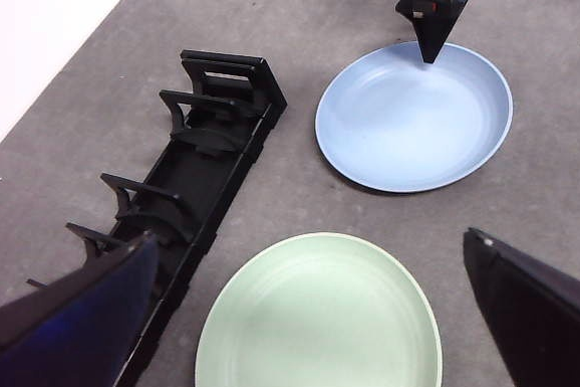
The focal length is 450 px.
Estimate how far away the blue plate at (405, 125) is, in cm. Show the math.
Real size ≈ 19.9 cm
Opposite edges: (317, 112), (510, 123)
Apparent size = √((510 - 317)² + (123 - 112)²) = 193 px
Depth = focal length · real size / apparent size = 450 · 19.9 / 193 = 46.4 cm
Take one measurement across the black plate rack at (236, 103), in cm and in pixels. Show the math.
Real size ≈ 12.9 cm
Opposite edges: (102, 180), (213, 239)
Apparent size = √((213 - 102)² + (239 - 180)²) = 126 px
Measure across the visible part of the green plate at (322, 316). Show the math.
Real size ≈ 17.9 cm
Opposite edges: (210, 313), (431, 313)
Apparent size = 431 - 210 = 221 px
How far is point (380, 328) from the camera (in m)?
0.080
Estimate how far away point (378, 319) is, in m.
0.083
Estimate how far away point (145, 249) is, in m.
0.101
